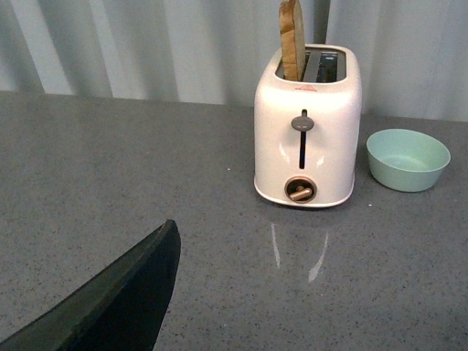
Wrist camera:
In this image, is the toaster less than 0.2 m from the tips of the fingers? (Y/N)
N.
